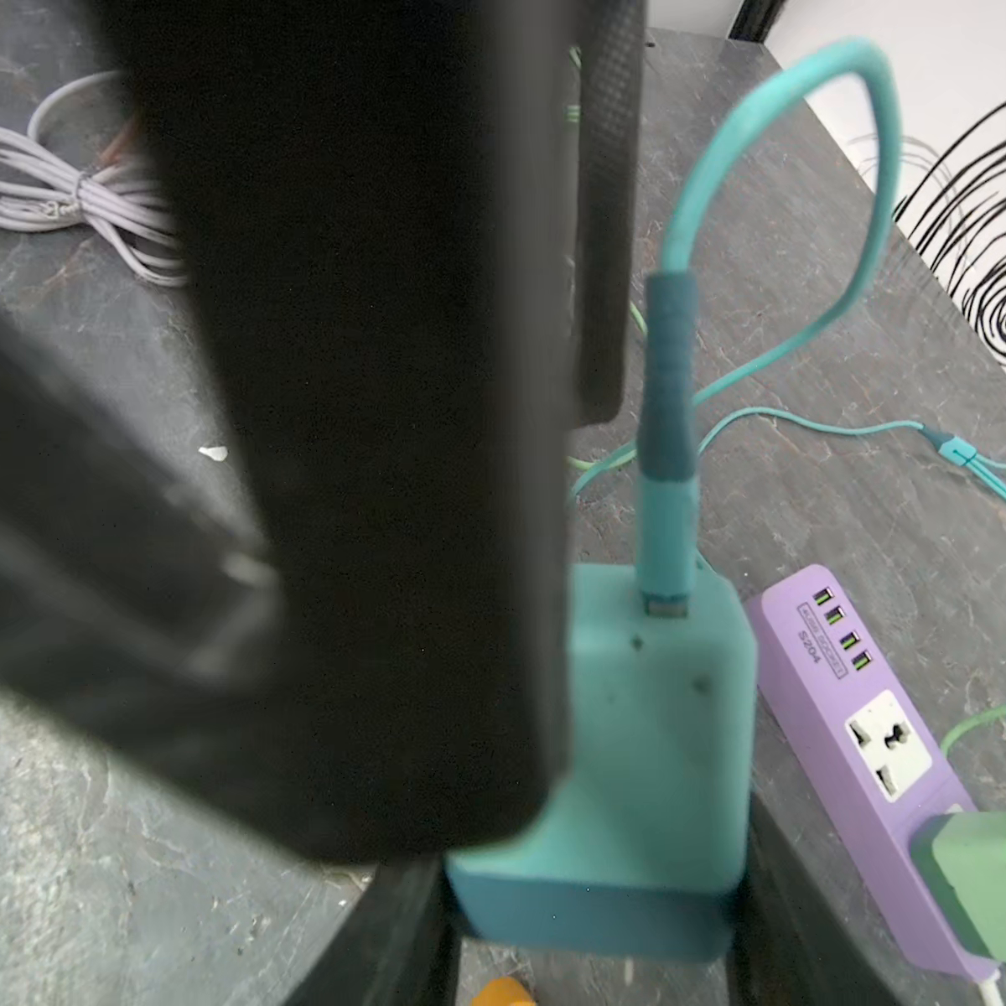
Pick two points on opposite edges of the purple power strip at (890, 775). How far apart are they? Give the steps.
Real span ≈ 5.6 cm
Opposite edges: (827, 810), (938, 750)
Span in the image = √((938 - 827)² + (810 - 750)²) = 126 px
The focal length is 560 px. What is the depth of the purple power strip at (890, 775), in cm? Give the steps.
Distance = focal length · real span / span in the image = 560 · 5.6 / 126 = 24.9 cm
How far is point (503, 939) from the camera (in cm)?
7.8
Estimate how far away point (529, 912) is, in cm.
7.6
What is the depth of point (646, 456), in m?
0.07
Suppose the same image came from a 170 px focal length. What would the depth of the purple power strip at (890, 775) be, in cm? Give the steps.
Distance = focal length · real span / span in the image = 170 · 5.6 / 126 = 7.6 cm
